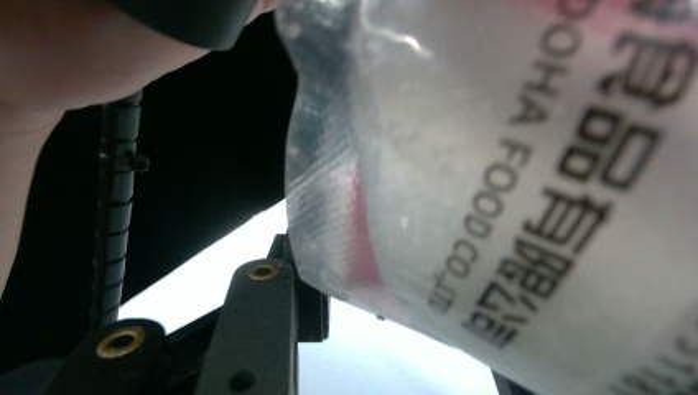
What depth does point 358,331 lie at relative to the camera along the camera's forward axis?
10.69 inches

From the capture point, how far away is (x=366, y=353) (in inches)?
10.11

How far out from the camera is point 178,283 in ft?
1.217

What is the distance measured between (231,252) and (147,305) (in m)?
0.096

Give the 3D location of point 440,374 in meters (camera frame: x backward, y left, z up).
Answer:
(-0.230, -0.059, -0.115)

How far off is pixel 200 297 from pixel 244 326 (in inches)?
12.43

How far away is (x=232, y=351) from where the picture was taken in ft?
0.198

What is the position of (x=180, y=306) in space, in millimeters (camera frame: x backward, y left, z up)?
(-345, 163, -106)

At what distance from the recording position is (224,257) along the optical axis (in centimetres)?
38.1

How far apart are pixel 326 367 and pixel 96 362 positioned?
22.3 cm

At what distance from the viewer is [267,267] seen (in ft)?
0.276

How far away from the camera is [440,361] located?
23.7 centimetres

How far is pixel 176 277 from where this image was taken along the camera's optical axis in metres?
0.379

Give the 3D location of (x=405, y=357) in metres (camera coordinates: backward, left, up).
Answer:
(-0.246, -0.040, -0.111)

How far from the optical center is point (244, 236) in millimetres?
399
